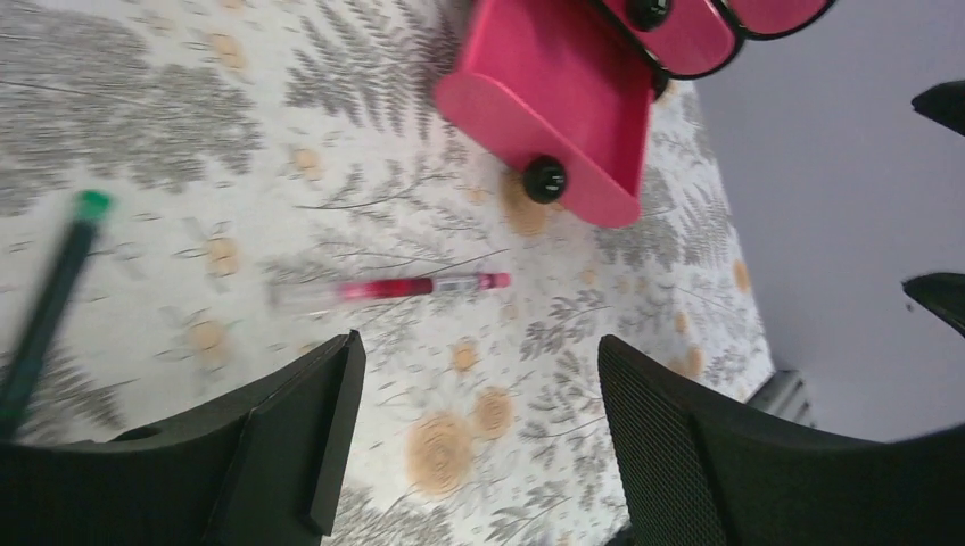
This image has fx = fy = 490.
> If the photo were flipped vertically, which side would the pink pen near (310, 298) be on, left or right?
Left
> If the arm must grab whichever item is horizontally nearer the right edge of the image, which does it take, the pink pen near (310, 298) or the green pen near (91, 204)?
The pink pen
